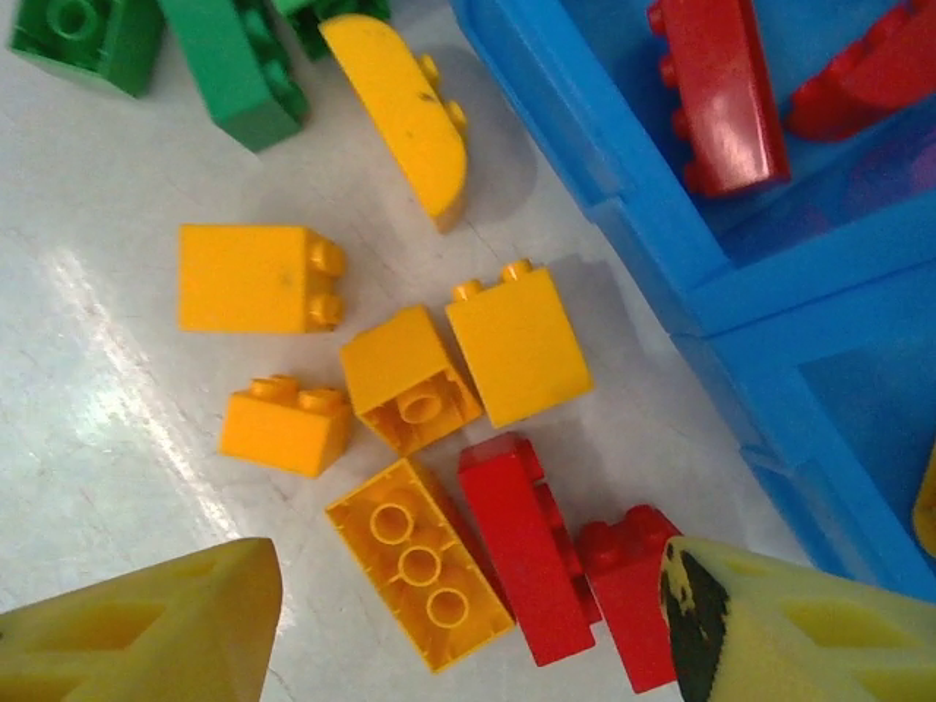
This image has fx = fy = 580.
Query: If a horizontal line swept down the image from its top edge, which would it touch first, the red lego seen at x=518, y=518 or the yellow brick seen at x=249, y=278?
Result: The yellow brick
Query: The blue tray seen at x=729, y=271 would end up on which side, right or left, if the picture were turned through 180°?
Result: Left
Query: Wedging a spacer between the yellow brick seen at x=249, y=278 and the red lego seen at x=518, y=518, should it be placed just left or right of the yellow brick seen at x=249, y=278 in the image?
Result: Right
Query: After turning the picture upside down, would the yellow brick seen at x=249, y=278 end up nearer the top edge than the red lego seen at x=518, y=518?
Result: No
